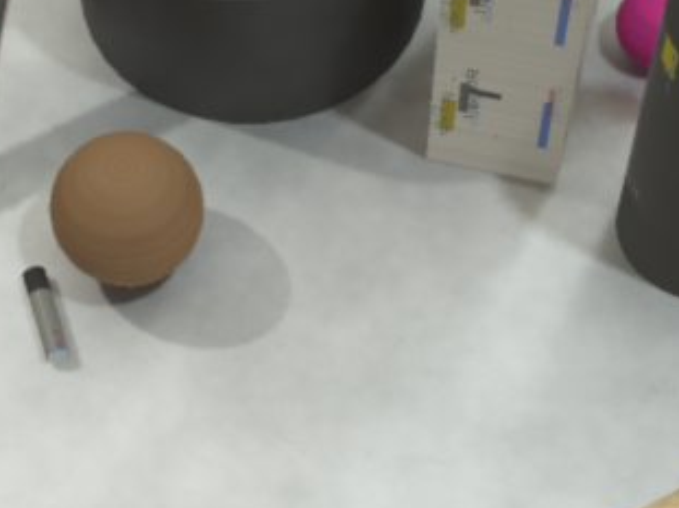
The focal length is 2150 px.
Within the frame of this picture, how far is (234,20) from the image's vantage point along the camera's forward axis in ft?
3.007

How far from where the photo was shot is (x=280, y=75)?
0.954 meters

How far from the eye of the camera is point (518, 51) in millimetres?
894

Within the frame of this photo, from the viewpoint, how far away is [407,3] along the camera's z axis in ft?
3.194

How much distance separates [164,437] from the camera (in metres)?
0.903

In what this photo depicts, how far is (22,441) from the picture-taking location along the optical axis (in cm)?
90.1

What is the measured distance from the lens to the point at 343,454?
900mm
